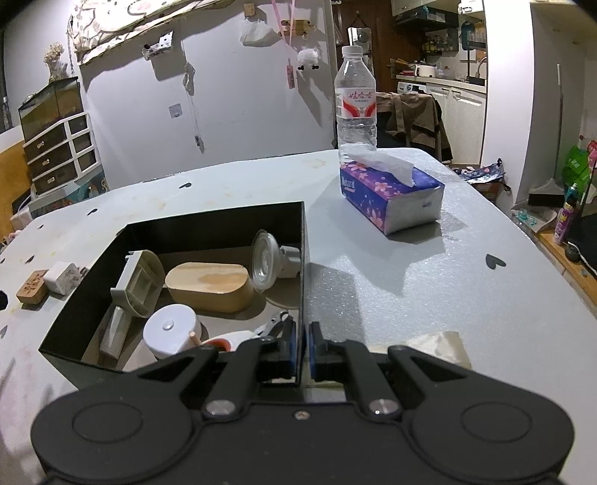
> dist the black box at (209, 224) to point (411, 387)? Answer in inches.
9.3 inches.
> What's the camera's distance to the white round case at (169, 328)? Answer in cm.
20.0 centimetres.
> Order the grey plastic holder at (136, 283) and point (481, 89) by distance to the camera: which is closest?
The grey plastic holder at (136, 283).
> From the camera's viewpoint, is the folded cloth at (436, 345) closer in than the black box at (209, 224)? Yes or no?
Yes.
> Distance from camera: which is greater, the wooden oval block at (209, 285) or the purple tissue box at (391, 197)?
The purple tissue box.
